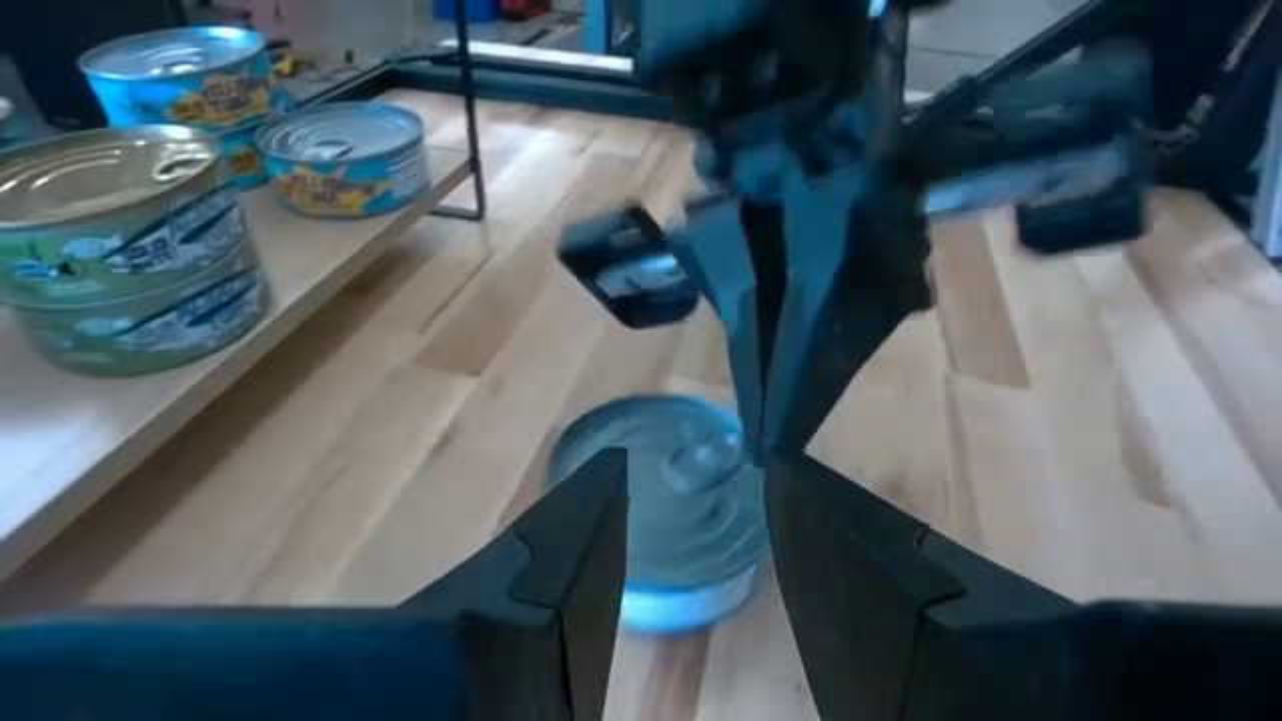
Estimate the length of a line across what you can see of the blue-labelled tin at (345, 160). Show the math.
Actual size ≈ 7.6 cm
Edges: (270, 169), (423, 152)
Size in pixels = sqrt((423 - 270)^2 + (169 - 152)^2) = 154 px
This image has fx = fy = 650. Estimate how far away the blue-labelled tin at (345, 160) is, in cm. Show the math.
Depth = focal length * actual size / size in pixels = 650 * 7.6 / 154 = 32.1 cm
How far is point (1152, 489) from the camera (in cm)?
27.5
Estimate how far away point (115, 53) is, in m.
0.339
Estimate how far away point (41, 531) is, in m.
0.198
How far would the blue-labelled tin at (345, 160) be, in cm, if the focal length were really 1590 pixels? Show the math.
Depth = focal length * actual size / size in pixels = 1590 * 7.6 / 154 = 78.5 cm
